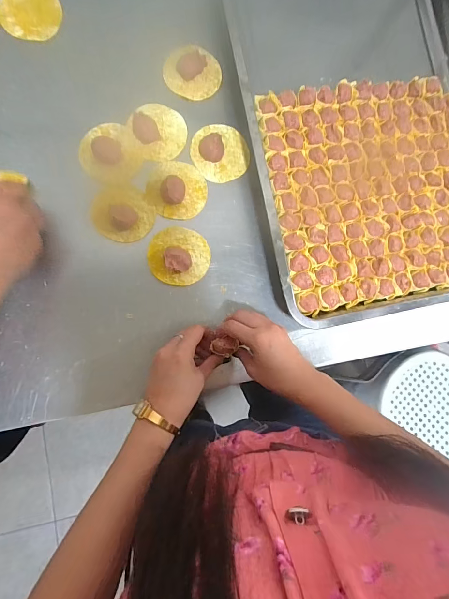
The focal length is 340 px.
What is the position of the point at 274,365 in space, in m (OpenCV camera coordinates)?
(0.055, 0.073, 0.379)

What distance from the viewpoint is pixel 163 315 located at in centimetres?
46.4

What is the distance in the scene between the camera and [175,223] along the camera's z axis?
1.555ft

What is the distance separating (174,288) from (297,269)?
0.17m

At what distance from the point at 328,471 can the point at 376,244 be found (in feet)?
1.03

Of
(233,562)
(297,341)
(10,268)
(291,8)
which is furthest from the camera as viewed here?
(291,8)

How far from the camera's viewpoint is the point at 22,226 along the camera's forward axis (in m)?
0.38

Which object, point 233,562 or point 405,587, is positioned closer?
point 405,587

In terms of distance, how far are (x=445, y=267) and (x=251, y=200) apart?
11.65 inches

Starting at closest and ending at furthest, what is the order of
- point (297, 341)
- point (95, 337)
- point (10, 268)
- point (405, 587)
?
point (405, 587)
point (10, 268)
point (95, 337)
point (297, 341)

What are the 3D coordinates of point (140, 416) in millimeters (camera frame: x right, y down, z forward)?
(-94, 131, 383)

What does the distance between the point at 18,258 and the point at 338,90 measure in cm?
48.6

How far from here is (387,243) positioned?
0.48 meters

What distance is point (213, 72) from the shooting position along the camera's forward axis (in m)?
0.50

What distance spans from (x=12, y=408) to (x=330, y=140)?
0.55 m

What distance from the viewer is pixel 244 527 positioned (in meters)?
0.21

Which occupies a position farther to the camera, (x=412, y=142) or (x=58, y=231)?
(x=412, y=142)

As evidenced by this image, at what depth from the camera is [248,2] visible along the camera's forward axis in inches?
19.82

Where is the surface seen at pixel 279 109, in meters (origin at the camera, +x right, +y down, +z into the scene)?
(0.078, -0.268, 0.484)

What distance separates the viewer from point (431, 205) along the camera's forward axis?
0.51 m

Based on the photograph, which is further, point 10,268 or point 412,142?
point 412,142

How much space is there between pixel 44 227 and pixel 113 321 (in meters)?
0.15

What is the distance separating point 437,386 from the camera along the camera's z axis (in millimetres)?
839
